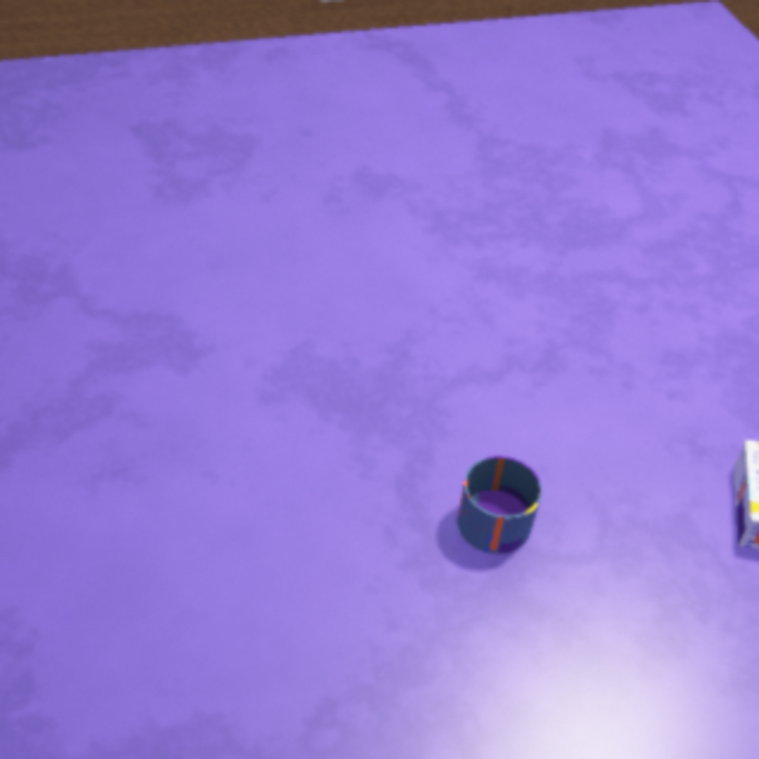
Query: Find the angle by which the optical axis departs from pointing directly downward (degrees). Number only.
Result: 44
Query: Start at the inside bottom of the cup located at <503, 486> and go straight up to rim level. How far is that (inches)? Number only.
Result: 1.3
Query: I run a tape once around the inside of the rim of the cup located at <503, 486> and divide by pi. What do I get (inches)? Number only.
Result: 1.7
